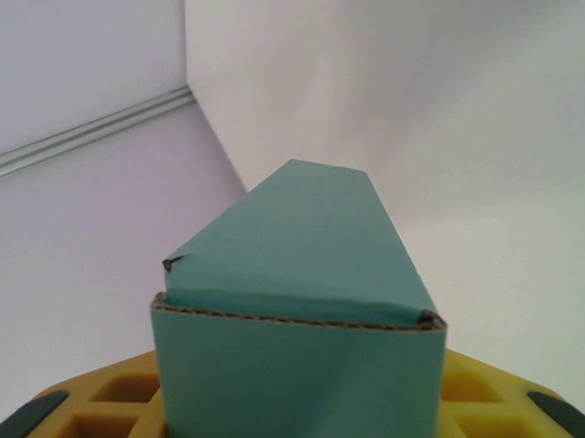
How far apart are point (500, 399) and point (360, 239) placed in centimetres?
3.7

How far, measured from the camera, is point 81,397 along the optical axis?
63 mm

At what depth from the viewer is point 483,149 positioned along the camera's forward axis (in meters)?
0.196

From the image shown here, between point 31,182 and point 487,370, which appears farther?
point 31,182

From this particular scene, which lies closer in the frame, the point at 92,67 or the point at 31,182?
the point at 92,67

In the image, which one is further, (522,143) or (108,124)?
(108,124)

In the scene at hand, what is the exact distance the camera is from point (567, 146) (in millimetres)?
157

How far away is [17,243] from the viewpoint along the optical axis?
624 millimetres

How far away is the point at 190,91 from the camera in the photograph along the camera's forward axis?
75.1cm

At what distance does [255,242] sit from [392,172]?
234mm

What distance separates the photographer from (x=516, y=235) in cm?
20.3

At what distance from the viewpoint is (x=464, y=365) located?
7.2 cm

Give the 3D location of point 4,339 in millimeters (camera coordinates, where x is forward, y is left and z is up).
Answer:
(588, 474, -198)

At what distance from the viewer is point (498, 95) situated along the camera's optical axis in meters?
0.174

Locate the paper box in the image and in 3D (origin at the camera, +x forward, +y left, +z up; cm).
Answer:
[303, 275], at (5.5, -0.2, -0.9)

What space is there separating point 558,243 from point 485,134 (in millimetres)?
68

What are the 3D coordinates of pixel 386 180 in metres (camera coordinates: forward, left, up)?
(0.290, -0.076, 0.031)

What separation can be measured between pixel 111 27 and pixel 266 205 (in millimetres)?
547
